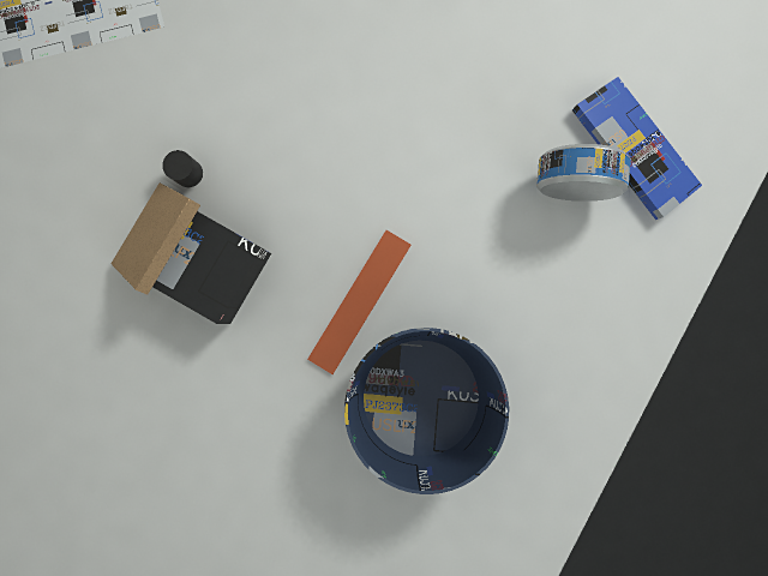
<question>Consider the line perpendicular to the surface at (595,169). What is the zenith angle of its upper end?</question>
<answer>4°</answer>
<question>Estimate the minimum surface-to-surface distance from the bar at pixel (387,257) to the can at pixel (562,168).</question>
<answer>13.9 cm</answer>
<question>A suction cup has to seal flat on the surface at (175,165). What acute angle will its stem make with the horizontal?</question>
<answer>90°</answer>
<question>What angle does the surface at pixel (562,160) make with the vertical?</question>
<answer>44°</answer>
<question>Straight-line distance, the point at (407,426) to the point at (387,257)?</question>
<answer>17.7 cm</answer>
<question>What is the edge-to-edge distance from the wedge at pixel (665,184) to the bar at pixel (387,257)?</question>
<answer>22.5 cm</answer>
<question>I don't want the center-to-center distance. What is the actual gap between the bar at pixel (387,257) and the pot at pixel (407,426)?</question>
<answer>2.6 cm</answer>
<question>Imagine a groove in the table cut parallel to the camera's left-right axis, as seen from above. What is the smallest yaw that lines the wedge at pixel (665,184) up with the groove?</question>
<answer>54°</answer>
